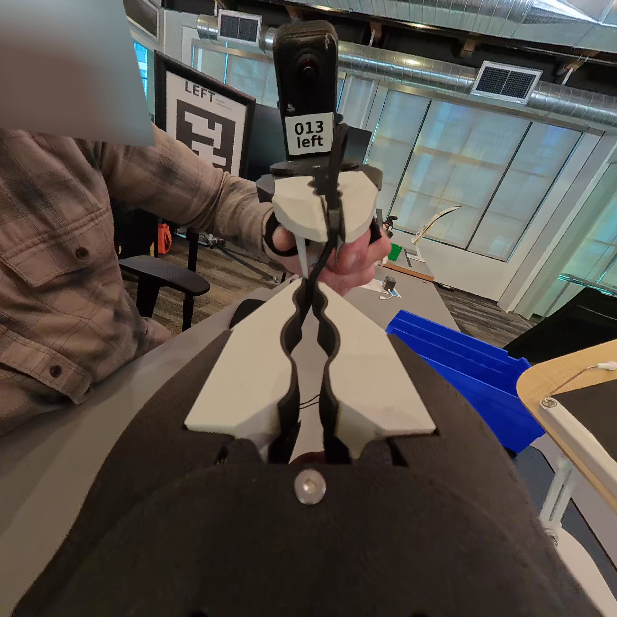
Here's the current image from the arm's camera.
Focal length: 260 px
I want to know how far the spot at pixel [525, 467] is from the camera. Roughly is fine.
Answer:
The scene depth at the spot at pixel [525, 467] is 42 centimeters.
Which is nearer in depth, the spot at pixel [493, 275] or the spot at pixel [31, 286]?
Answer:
Of the spot at pixel [493, 275] and the spot at pixel [31, 286], the one in front from the camera's view is the spot at pixel [31, 286].
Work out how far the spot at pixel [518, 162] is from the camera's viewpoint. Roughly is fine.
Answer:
The spot at pixel [518, 162] appears at a camera distance of 413 centimeters.
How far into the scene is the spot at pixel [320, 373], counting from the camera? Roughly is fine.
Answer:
The distance between the lens and the spot at pixel [320, 373] is 50 centimeters.
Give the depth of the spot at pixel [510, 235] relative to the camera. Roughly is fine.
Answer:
As far as I can tell, the spot at pixel [510, 235] is 447 centimeters from the camera.
